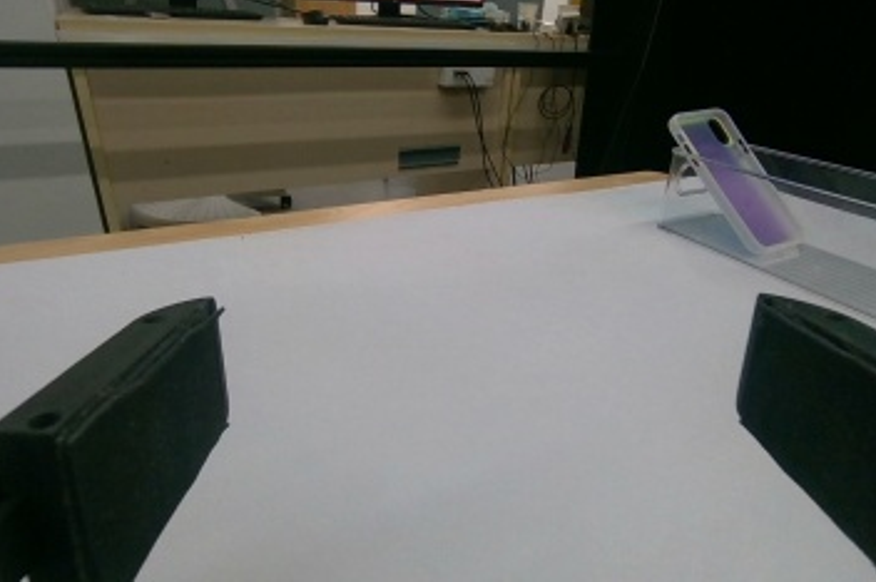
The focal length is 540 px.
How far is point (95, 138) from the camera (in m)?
1.24
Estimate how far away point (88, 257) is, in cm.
38.4
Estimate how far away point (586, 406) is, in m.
0.26
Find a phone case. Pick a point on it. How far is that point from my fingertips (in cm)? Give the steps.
Where the fingertips would meet: pixel (472, 314), depth ≈ 11.2 cm
Phone case: pixel (703, 128), depth ≈ 49.3 cm
Ahead = object depth - fingertip depth = 49.3 - 11.2 = 38.1 cm
Right of the fingertips ≈ 24.9 cm
Down from the fingertips ≈ -14.9 cm
Distance = sqrt(ahead^2 + right^2 + down^2) = sqrt(38.1^2 + 24.9^2 + (-14.9)^2) = 47.9 cm
